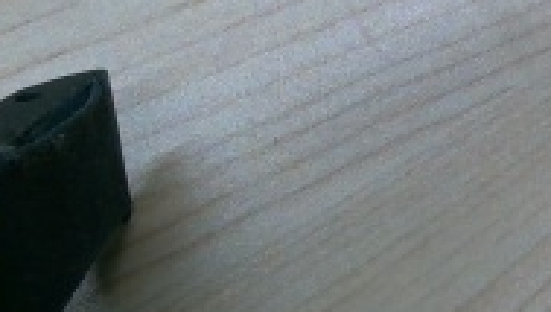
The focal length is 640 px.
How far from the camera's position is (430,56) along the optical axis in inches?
3.97

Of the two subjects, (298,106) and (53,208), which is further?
(298,106)

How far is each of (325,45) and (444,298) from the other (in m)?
0.045

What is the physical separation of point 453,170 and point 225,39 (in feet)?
0.142

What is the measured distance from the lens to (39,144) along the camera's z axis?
2.85 inches

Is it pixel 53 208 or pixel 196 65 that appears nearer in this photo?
pixel 53 208

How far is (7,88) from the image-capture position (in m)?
0.111

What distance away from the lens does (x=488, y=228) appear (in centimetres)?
9.1

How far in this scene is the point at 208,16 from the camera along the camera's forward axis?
0.110m

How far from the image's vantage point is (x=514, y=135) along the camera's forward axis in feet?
0.310

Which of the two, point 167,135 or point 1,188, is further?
point 167,135

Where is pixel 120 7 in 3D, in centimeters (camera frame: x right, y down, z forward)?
(-2.6, -2.6, 11.3)

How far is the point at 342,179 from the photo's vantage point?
9.7 cm

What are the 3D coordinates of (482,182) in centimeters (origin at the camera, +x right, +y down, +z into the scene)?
(3.2, 0.4, 9.3)

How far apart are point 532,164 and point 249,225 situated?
0.144ft

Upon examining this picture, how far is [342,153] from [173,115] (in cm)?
2.8

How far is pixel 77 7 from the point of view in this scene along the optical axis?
11.4 cm

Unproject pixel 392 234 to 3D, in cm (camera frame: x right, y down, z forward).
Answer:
(1.7, 1.2, 9.3)

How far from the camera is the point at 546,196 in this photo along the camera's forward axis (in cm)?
9.1
